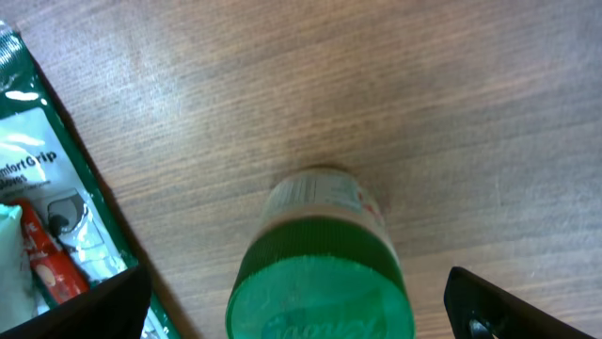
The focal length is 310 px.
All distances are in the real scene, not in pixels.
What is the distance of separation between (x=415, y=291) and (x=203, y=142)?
6.34 inches

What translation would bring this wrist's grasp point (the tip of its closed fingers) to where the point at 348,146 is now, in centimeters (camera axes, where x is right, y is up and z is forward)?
(2.8, 4.7, 7.2)

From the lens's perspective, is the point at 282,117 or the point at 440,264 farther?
the point at 440,264

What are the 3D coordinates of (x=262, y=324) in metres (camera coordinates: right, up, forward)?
(-0.011, -0.051, 0.099)

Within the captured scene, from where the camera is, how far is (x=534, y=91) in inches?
5.87

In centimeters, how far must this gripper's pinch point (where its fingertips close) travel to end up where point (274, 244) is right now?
1.4

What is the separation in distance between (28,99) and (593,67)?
0.956ft

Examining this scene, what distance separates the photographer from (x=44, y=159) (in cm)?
17.3

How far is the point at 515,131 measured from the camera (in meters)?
0.156

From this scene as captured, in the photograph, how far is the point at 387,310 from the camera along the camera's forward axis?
9.3 centimetres

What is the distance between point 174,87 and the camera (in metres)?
0.165

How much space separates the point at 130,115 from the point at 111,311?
0.127 m

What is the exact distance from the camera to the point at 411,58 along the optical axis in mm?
149

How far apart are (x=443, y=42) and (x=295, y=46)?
0.234 feet

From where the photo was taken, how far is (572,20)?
138 mm

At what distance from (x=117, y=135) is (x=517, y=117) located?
0.718 feet

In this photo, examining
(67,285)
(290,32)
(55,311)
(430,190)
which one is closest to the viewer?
(55,311)

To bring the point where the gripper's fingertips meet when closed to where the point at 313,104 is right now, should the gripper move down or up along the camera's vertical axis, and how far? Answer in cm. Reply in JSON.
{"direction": "up", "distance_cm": 6.8}

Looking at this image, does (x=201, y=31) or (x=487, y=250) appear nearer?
(x=201, y=31)

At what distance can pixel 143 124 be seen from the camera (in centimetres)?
17.4

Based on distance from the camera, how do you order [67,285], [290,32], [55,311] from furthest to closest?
1. [67,285]
2. [290,32]
3. [55,311]

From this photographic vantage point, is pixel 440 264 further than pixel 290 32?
Yes

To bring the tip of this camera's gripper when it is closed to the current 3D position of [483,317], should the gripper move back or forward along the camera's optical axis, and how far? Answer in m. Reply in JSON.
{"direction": "back", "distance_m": 0.019}

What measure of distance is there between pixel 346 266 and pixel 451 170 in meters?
0.106

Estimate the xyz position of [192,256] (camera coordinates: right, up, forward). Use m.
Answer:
(-0.070, -0.058, 0.201)

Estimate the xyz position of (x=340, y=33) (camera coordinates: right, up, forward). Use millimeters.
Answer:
(21, 66, 148)

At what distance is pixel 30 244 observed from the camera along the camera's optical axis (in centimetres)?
18.4
